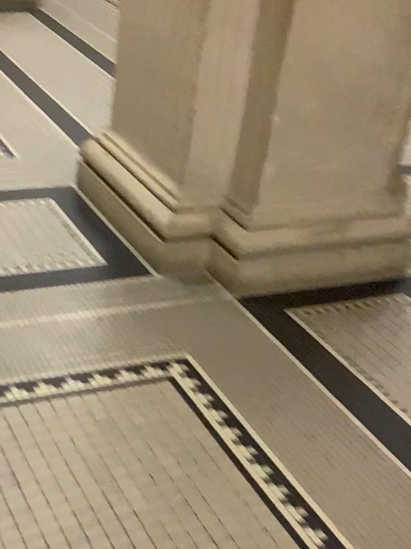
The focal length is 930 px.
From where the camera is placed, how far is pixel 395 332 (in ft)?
9.93

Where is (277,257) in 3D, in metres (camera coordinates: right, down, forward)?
(0.24, -0.05, 3.11)

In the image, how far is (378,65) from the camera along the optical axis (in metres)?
3.06

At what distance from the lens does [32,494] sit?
6.79 feet

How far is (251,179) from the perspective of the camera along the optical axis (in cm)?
310

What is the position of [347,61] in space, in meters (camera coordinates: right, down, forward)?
(0.43, -0.65, 2.99)

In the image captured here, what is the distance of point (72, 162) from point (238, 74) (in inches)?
45.7

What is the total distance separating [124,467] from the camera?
2.20m

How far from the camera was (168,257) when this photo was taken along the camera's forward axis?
10.5 feet

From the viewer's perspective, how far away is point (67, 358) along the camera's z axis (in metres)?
2.59

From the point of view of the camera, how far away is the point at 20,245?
3213 mm

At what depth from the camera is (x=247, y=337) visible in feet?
9.39

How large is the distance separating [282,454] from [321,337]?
0.67m

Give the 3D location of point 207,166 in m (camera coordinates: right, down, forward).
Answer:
(0.01, -0.35, 3.11)
